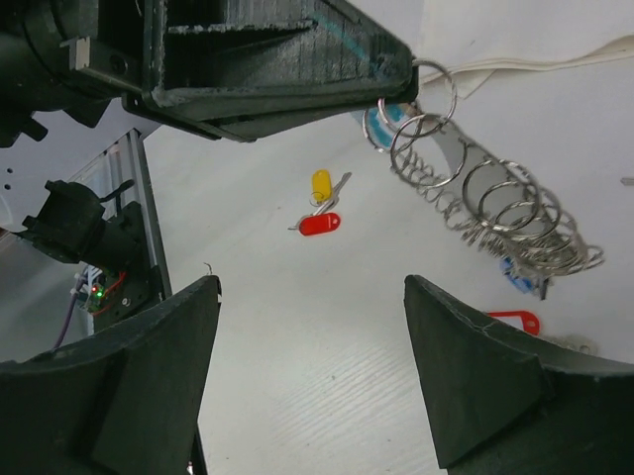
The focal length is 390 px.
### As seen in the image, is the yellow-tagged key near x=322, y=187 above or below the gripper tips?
Above.

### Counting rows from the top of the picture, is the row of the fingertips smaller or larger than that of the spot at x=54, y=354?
Smaller.

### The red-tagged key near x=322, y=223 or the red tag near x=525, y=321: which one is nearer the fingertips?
The red tag.

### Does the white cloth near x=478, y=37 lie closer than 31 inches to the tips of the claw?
Yes.

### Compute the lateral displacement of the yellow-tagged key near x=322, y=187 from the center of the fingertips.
0.4 inches to the right.

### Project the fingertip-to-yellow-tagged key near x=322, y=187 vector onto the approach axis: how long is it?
9.9 inches.

